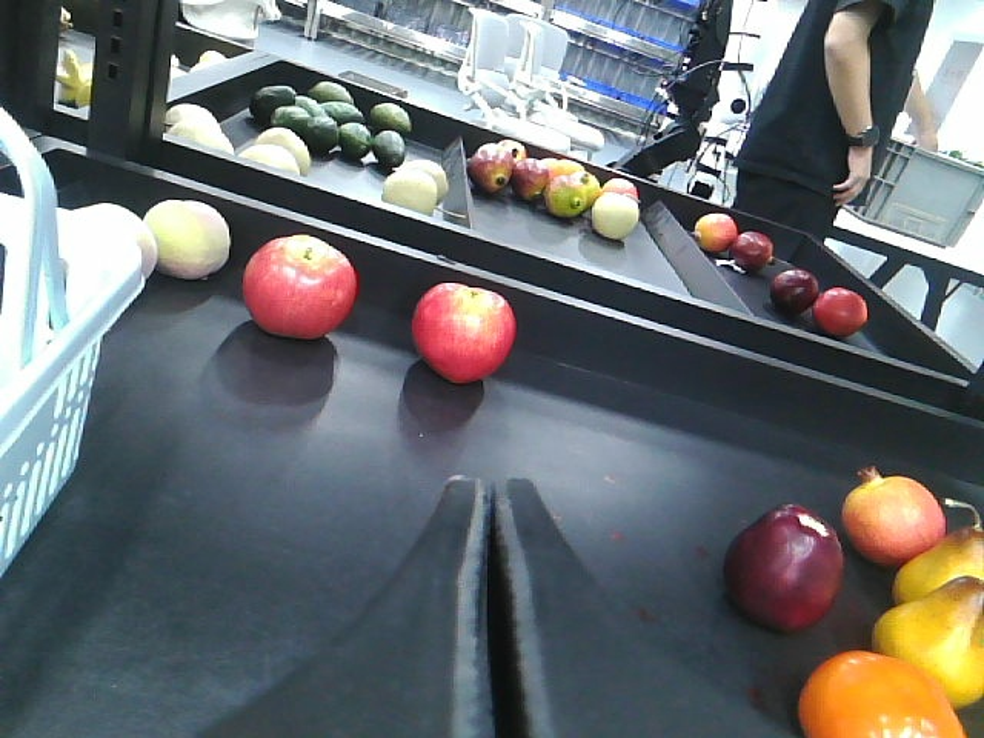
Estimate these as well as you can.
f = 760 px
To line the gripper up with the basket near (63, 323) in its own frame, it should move 186 mm left and 43 mm down.
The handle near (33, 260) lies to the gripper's left.
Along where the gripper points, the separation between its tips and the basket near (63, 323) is 222 mm.
